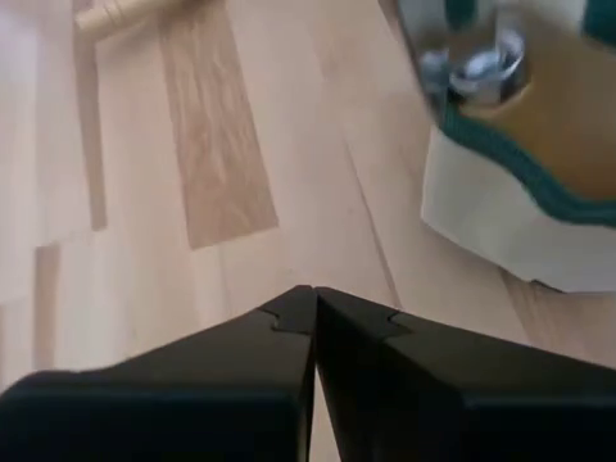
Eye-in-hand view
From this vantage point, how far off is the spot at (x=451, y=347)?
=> Roughly 5.6 centimetres from the viewpoint.
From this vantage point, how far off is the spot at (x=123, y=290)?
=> Roughly 20.3 centimetres from the viewpoint.
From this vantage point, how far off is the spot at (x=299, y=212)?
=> Roughly 20.6 centimetres from the viewpoint.
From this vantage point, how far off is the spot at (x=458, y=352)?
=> Roughly 5.3 centimetres from the viewpoint.
